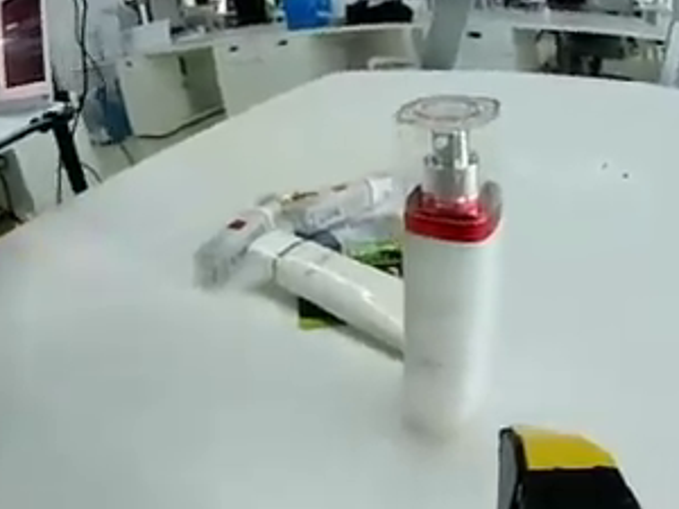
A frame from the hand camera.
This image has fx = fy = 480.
how far is it the surface at (390, 28) to the long white tube at (336, 292)
(A) 365.4 centimetres
(B) 120.7 centimetres
(C) 252.5 centimetres
(D) 174.6 centimetres
-> C
Distance between the surface at (127, 480) and the surface at (508, 256) please
(A) 32.4 centimetres
(B) 67.2 centimetres
(C) 46.7 centimetres
(D) 22.5 centimetres
-> A
which is deeper the surface at (261, 91) or the long white tube at (336, 292)
(A) the long white tube at (336, 292)
(B) the surface at (261, 91)
-> B
Where along the depth axis is the surface at (272, 471), counting from the camera?
(A) 11.9 centimetres
(B) 23.3 centimetres
-> B
Checking: how far is the surface at (548, 354) from my camera right now?
(A) 28.4 centimetres
(B) 120.3 centimetres
(C) 247.8 centimetres
(D) 58.4 centimetres
-> A
